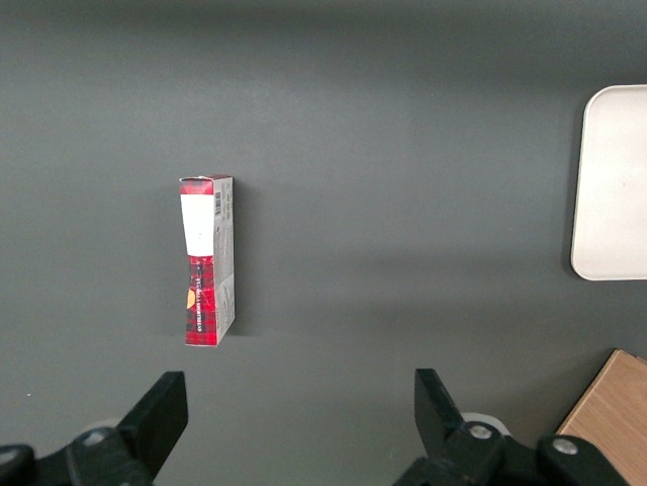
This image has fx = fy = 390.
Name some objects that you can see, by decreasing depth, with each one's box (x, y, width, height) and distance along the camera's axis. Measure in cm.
- white tray: [571, 85, 76, 195], 54.2 cm
- brown wooden block: [558, 349, 89, 137], 53.3 cm
- red and white box: [180, 175, 55, 171], 43.1 cm

